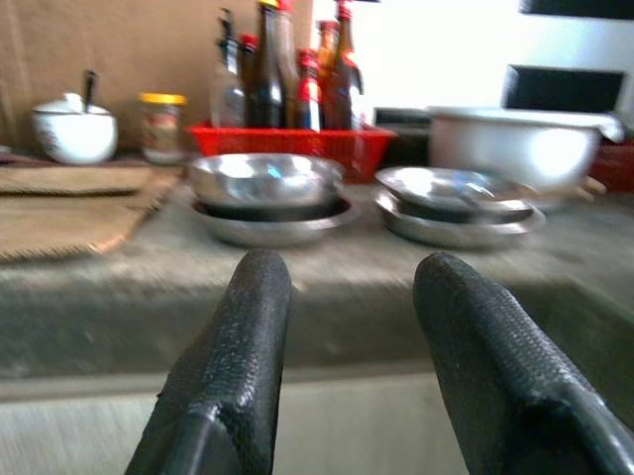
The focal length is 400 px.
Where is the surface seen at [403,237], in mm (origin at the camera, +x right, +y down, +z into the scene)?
(89, 6, 409)

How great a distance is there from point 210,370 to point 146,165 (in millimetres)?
708

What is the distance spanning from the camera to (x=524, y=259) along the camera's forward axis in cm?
36.7

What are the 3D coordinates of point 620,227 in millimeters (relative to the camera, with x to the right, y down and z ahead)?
(367, -6, 480)

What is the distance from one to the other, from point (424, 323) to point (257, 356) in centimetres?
5.2

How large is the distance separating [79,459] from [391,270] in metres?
0.301

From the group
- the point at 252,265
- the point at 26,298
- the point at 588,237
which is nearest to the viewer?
the point at 252,265

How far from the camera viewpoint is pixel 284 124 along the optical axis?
65.0cm

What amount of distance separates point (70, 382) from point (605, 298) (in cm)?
41.1

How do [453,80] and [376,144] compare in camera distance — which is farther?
[453,80]

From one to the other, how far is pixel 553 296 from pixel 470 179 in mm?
194

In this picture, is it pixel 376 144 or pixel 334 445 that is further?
pixel 376 144

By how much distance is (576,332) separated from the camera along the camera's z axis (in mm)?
325

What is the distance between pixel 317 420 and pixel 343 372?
5.3 cm

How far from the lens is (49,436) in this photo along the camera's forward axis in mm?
317

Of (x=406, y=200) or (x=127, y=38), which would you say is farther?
(x=127, y=38)

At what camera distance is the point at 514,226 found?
1.212ft

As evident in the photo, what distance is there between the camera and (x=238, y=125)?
62.3cm

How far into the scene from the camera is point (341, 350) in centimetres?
32.6

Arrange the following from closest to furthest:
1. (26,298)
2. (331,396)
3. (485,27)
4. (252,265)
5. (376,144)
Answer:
1. (252,265)
2. (26,298)
3. (331,396)
4. (376,144)
5. (485,27)

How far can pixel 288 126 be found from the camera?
25.62 inches

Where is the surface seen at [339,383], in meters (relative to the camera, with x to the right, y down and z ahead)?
(0.019, 0.127, 0.336)

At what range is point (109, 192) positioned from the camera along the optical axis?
49.2 centimetres
